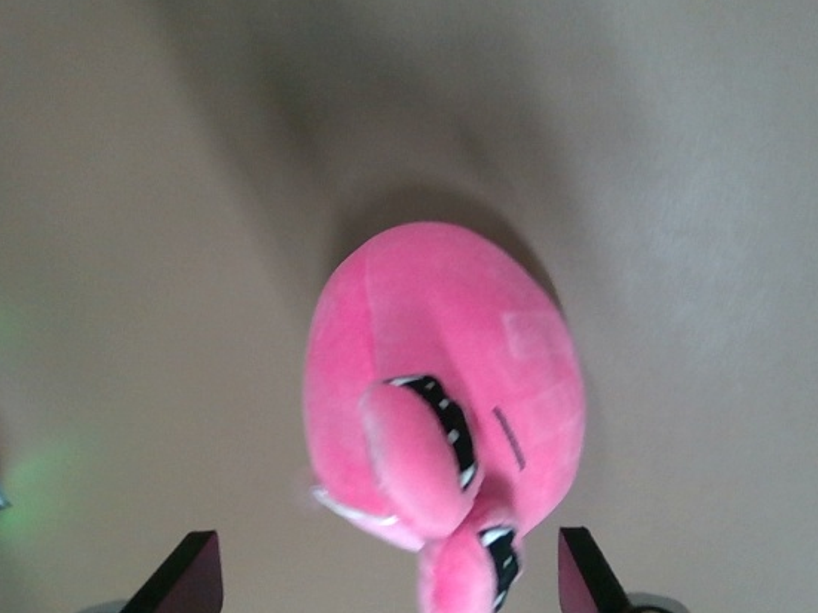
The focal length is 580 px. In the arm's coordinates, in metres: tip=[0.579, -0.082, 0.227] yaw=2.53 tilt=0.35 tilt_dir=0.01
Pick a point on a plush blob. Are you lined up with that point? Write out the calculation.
Plush blob: pixel (443, 394)
Spot straight below the gripper: (428, 466)
Gap right in the image: about -0.003 m
Gap up in the image: about 0.013 m
Image right, in the arm's axes = (cos(yaw), sin(yaw)) = (cos(2.53), sin(2.53)) = (-0.819, 0.574)
Image up, in the arm's axes = (-sin(yaw), cos(yaw)) = (-0.574, -0.819)
Move = gap right * image right + gap up * image up = -0.003 * (-0.819, 0.574) + 0.013 * (-0.574, -0.819) = (-0.005, -0.012) m
Target = tip + move = (0.579, -0.082) + (-0.005, -0.012) = (0.574, -0.094) m
Length of the move = sqrt((-0.005)^2 + (-0.012)^2) = 0.013 m
Lined up (within 0.02 m)? 0.013 < 0.02, so yes
